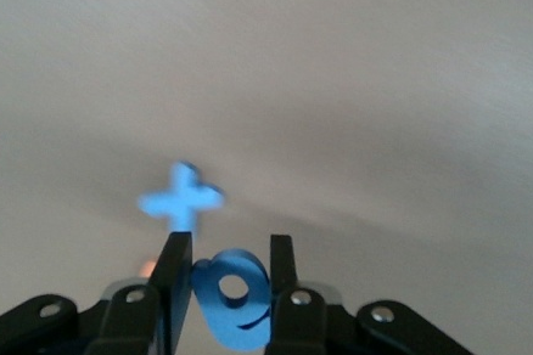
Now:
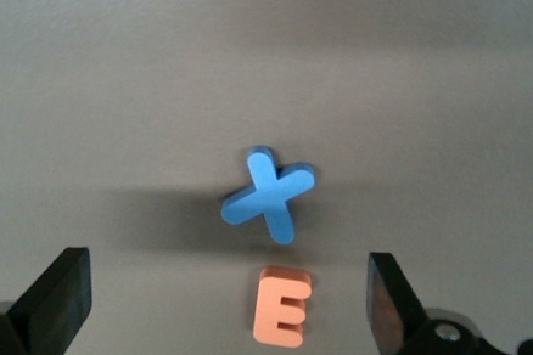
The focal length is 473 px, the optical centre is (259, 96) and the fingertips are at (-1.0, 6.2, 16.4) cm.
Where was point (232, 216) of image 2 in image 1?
[146, 207]
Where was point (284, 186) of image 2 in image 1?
[192, 194]
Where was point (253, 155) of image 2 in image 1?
[176, 165]
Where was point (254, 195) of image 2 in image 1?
[167, 194]
